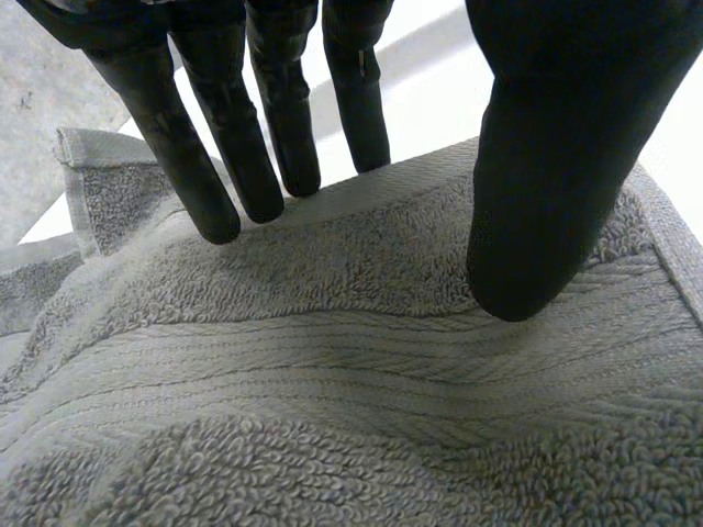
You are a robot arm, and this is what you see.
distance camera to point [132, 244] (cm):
18.2
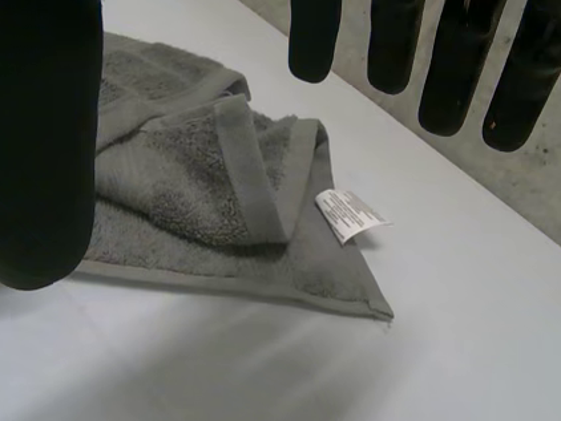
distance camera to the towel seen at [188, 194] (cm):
25.9
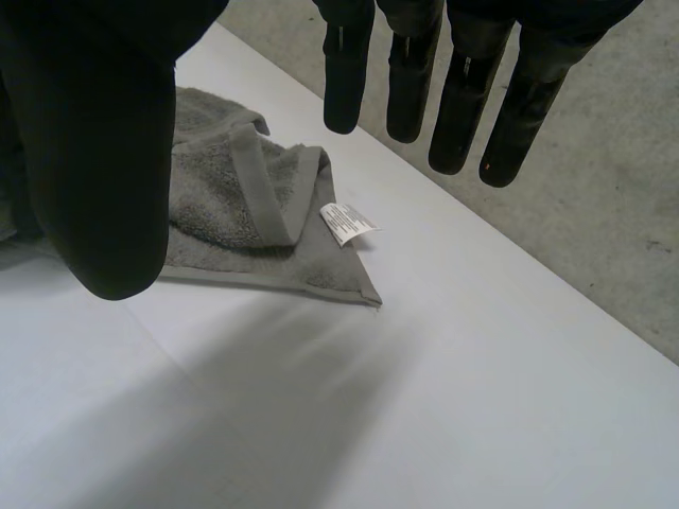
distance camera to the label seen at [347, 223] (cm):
34.3
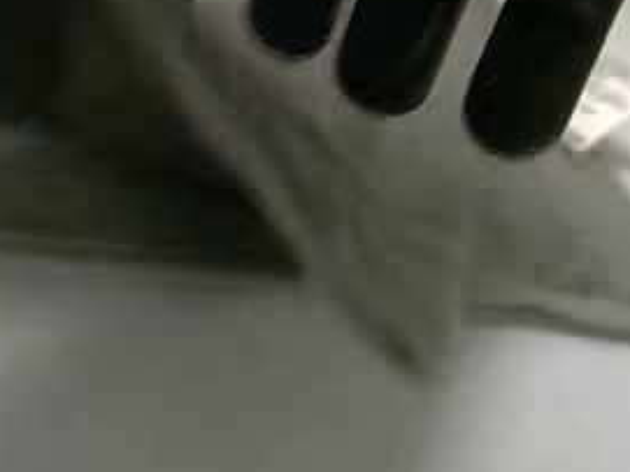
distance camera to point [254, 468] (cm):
12.2
